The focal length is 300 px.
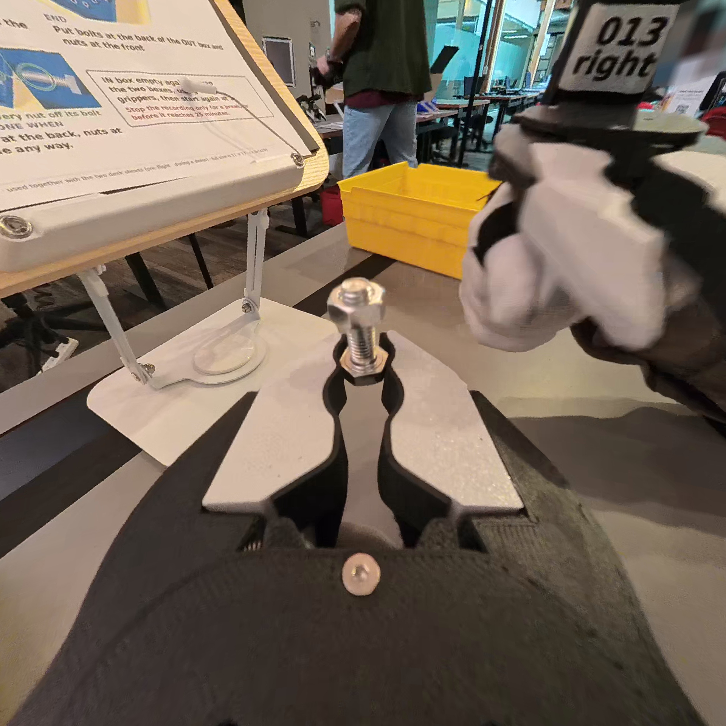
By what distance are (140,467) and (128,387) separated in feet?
0.326

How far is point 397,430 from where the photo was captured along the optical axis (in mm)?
80

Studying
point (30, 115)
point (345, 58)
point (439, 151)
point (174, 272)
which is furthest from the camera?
point (439, 151)

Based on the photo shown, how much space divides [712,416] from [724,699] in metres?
0.175

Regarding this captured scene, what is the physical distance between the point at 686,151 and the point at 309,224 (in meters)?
2.967

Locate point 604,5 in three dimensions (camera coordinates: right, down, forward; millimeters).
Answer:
(100, -148, 126)

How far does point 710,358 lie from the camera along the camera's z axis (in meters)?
0.193

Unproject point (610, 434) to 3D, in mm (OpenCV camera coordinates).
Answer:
(214, 62, 264)

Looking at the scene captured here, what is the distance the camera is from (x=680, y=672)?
158mm

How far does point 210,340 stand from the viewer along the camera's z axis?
1.132 ft

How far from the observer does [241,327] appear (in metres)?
0.368

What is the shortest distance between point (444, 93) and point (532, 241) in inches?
251.10

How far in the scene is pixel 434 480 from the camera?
0.221ft

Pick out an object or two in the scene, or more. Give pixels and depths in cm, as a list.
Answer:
- yellow bin (412, 220): 44.3 cm
- tilted instruction board (157, 137): 20.6 cm
- silver nut (355, 304): 8.7 cm
- silver bolt (359, 345): 10.3 cm

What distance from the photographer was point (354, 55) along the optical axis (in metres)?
1.467

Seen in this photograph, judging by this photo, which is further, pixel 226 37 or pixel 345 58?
pixel 345 58

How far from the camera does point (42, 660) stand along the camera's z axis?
6.42 inches

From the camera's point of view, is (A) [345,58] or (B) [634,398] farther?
(A) [345,58]
